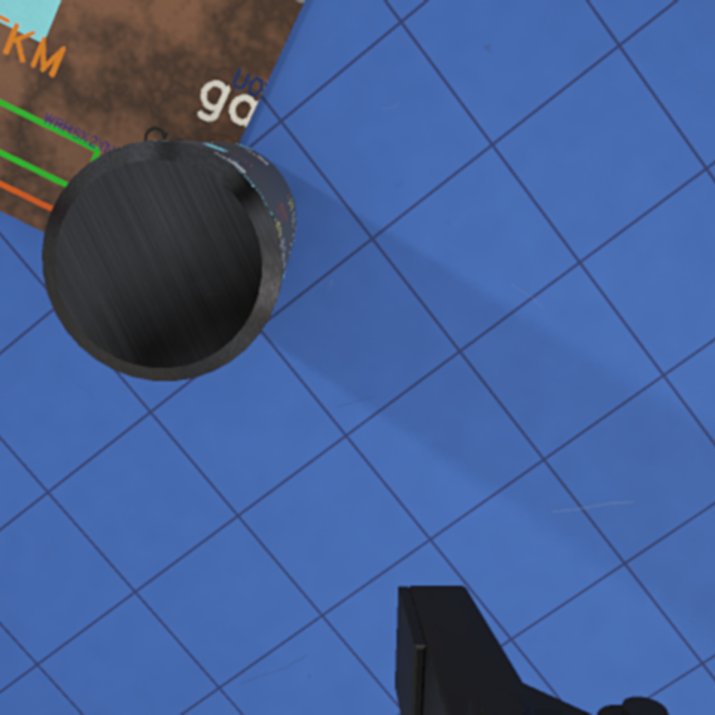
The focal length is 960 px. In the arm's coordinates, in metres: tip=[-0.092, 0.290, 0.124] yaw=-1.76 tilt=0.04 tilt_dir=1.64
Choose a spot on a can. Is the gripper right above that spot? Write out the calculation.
Can: pixel (169, 255)
Spot straight below the gripper: (267, 341)
Error right in the image ~ -0.014 m
Error up in the image ~ 0.047 m
Image right, in the arm's axes = (cos(yaw), sin(yaw)) = (cos(-1.76), sin(-1.76)) = (-0.188, -0.982)
Image up, in the arm's axes = (-sin(yaw), cos(yaw)) = (0.982, -0.188)
Move = error right * image right + error up * image up = -0.014 * (-0.188, -0.982) + 0.047 * (0.982, -0.188) = (0.049, 0.005) m
New position = tip + move = (-0.092, 0.290) + (0.049, 0.005) = (-0.043, 0.295) m
Length of the move = sqrt(0.049**2 + 0.005**2) = 0.049 m
Lined up (within 0.02 m)? 0.049 >= 0.02, so no
